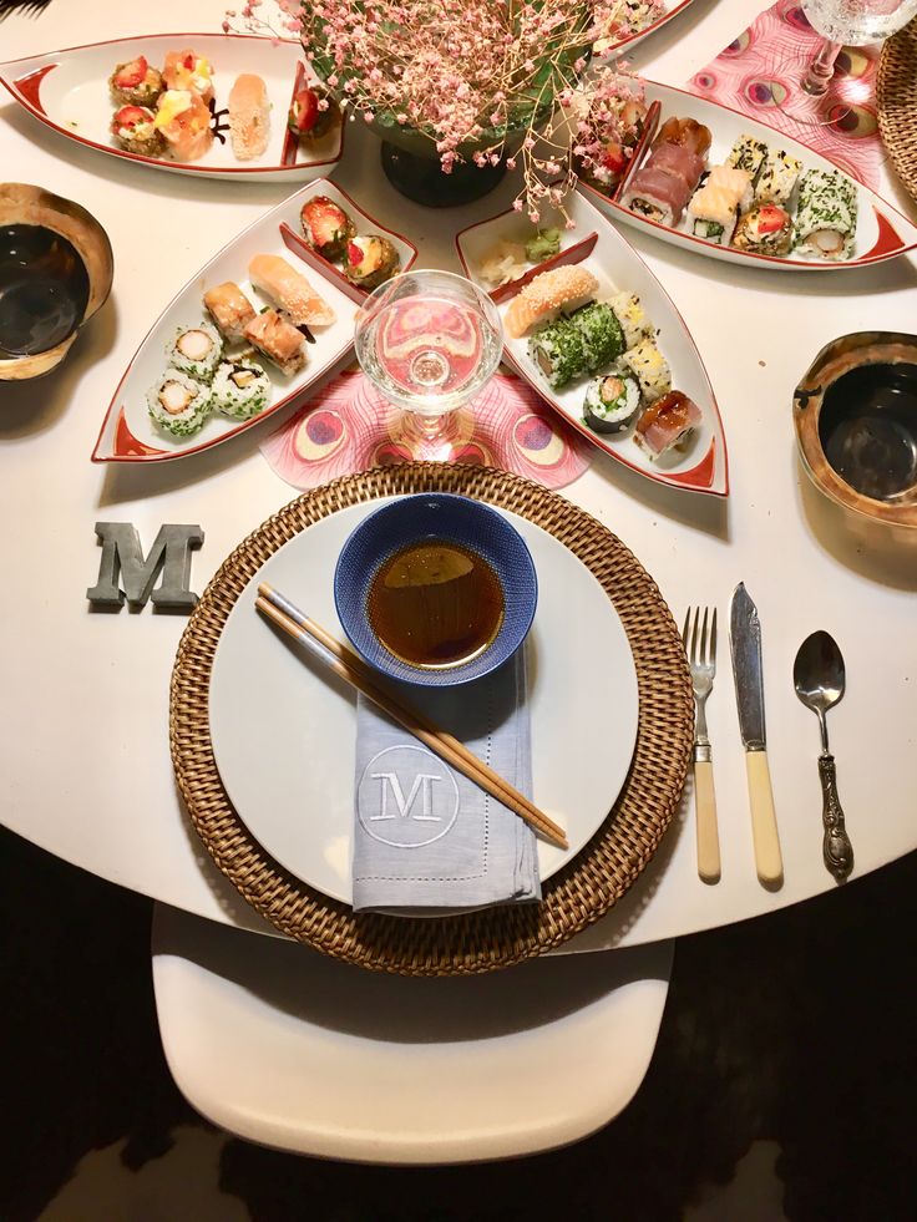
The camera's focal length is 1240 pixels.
- sensor-to-point [128, 781] distance: 82.2 centimetres
- sensor-to-table knife @ [754, 731] distance: 82.7 centimetres
- sensor-to-round rattan charger @ [491, 923] distance: 76.2 centimetres
- sensor-to-wooden chopstick @ [400, 711] distance: 77.6 centimetres
- sensor-to-white dinner plate @ [318, 710] distance: 78.9 centimetres
- sensor-to-red rimmed sushi plate @ [190, 313] distance: 87.5 centimetres
- point [756, 350] depth estimate: 90.2 centimetres
- Euclidean the red rimmed sushi plate @ [190, 313]–the white dinner plate @ [318, 710]: 30.4 centimetres
